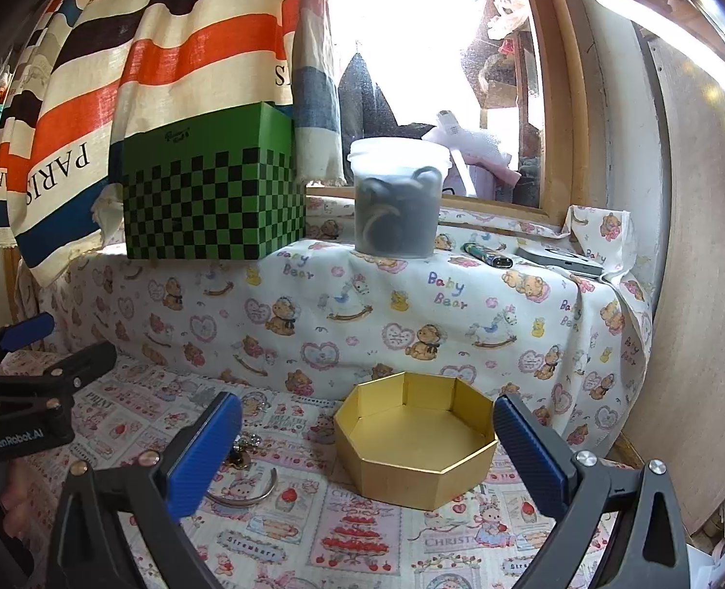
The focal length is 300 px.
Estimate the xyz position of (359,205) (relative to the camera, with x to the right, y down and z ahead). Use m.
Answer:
(-0.003, -0.080, 0.261)

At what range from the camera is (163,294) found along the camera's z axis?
0.274m

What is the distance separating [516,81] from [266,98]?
34.68 inches

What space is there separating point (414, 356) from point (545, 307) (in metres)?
0.130

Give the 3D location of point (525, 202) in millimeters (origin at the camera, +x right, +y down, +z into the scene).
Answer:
(250, -145, 393)

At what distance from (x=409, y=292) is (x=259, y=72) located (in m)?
0.332

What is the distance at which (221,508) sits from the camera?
143mm

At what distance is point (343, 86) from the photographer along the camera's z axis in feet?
1.873

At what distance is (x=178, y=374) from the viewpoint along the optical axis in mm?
290

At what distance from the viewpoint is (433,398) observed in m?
0.263

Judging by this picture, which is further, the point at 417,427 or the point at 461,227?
the point at 461,227

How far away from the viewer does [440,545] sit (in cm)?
12.8

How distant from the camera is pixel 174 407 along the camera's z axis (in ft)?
0.779

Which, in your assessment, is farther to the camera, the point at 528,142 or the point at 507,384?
the point at 528,142

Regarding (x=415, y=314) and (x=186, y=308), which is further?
(x=186, y=308)

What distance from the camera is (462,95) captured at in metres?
0.787

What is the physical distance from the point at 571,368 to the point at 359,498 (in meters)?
0.223

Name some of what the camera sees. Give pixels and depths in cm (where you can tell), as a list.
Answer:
- gold box [414,442]: 22.2 cm
- lighter [487,255]: 26.1 cm
- bangle [247,491]
